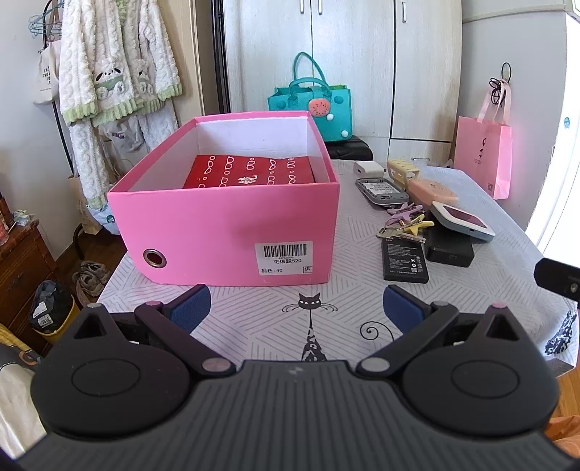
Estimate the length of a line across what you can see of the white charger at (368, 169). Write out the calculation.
Actual span ≈ 5.7 cm
Edge pixels: (352, 169), (384, 169)
Span in the image = 384 − 352 = 32 px
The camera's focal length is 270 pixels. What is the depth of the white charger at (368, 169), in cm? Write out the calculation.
Distance from the camera = focal length × actual span / span in the image = 270 × 5.7 / 32 = 48.1 cm
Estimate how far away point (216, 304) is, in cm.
24.3
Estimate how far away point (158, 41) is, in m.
0.84
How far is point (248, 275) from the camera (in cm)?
25.2
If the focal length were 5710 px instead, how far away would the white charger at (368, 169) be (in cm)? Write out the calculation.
Distance from the camera = focal length × actual span / span in the image = 5710 × 5.7 / 32 = 1017.1 cm
